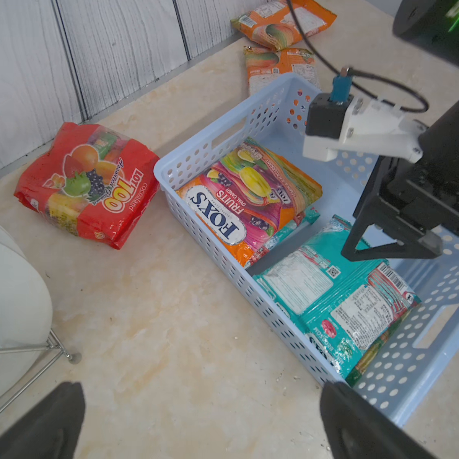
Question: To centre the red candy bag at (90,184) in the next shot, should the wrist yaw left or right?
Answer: Left

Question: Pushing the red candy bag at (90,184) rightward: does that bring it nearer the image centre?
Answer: Yes

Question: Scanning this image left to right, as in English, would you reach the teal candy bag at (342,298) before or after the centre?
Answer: After

